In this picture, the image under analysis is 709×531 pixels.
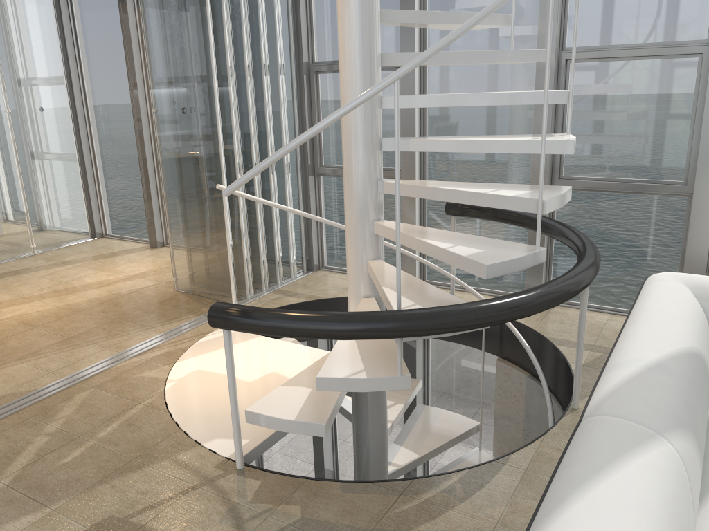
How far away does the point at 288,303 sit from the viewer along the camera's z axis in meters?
4.29

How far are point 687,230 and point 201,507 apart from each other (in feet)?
9.94

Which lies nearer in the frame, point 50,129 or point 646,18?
point 646,18

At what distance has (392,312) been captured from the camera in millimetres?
2121

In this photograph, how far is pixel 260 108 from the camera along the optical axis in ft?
14.2

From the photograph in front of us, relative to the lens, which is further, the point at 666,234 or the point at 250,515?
the point at 666,234

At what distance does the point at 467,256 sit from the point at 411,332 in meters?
0.47

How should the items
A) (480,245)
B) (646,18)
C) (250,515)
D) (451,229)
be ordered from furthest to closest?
(451,229) > (646,18) > (480,245) > (250,515)

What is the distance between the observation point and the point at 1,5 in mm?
5274

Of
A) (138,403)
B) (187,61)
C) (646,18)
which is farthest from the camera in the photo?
(187,61)

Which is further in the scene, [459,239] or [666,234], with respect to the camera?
[666,234]

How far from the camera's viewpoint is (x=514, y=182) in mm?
4058

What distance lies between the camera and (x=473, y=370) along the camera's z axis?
4.67 m

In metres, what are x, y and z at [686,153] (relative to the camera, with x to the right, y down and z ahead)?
(1.89, -0.64, 3.50)

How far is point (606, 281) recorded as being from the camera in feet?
12.8

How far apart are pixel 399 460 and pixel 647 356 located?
7.87 feet

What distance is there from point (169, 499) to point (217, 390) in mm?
848

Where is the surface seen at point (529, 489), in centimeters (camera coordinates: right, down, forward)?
(65, 83, 227)

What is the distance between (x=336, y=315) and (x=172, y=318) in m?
2.29

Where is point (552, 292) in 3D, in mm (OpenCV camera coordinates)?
(751, 101, 2325)

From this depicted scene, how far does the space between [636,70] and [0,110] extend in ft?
16.6

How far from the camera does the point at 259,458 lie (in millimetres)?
6176

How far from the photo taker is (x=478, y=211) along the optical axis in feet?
12.8
